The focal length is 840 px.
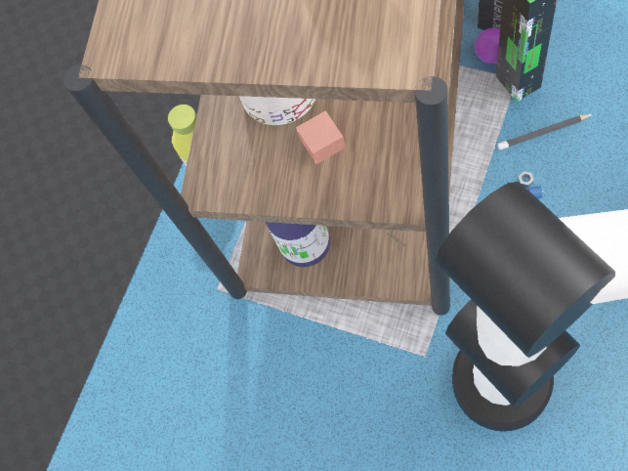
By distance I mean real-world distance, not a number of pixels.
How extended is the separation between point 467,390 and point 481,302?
13.82 inches

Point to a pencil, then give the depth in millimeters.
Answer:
(541, 132), 997 millimeters

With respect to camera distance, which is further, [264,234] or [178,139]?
[264,234]

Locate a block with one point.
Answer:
(320, 137)

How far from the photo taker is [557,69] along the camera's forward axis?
1.034 metres

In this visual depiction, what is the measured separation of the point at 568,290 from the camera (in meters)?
0.505

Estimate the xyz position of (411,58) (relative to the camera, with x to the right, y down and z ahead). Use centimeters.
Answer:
(6.2, -11.3, 53.4)

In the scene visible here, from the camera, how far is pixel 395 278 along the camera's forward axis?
37.25 inches

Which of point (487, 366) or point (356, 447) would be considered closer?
point (487, 366)

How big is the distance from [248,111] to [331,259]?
24.7 cm

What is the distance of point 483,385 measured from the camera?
818 mm

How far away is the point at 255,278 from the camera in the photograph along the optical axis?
97.2 cm

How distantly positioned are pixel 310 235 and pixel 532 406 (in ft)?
0.951

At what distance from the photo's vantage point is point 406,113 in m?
0.771

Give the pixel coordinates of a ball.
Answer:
(487,45)

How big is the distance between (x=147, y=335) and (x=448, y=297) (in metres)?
0.353

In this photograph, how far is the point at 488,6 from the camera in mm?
1021

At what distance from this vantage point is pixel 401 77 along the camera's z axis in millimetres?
529

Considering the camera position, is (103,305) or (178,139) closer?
(178,139)

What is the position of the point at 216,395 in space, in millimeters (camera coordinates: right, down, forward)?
(-109, 179, 946)
